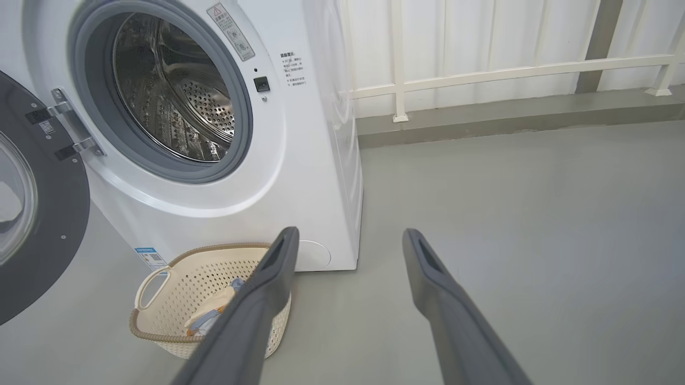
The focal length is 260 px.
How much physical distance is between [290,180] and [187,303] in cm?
38.5

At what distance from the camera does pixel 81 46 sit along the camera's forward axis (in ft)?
1.286

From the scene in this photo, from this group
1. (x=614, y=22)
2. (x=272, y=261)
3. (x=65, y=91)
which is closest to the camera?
(x=272, y=261)

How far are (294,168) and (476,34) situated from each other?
102.3 centimetres

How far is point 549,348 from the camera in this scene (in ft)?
1.420

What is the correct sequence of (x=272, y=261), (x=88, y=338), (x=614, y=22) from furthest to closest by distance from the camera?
(x=614, y=22), (x=88, y=338), (x=272, y=261)

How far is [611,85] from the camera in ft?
3.627

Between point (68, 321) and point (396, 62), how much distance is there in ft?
4.440

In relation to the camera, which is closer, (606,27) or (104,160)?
(104,160)

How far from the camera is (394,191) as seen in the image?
0.898 metres

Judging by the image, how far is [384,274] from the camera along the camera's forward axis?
0.617 metres

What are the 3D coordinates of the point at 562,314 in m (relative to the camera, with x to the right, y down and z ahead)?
(0.403, 0.220, 0.473)

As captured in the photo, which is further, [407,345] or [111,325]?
[111,325]

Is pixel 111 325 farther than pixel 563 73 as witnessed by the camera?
No

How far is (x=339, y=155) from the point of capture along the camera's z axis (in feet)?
1.615

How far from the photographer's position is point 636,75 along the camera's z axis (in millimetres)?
1059

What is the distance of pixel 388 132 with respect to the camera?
1157 mm

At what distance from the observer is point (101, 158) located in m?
0.514

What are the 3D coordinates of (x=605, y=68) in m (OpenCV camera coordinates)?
(1.047, -0.502, 1.003)

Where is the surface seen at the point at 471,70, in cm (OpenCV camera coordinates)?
(54.5, -52.0, 111.1)

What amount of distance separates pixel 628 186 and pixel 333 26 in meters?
0.910

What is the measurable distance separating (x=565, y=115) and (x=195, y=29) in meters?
1.296

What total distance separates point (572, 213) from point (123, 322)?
1.163 metres
